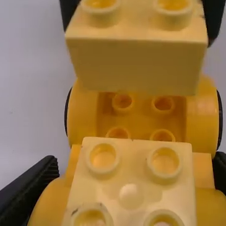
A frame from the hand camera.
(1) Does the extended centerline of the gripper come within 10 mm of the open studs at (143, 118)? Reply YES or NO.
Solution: NO
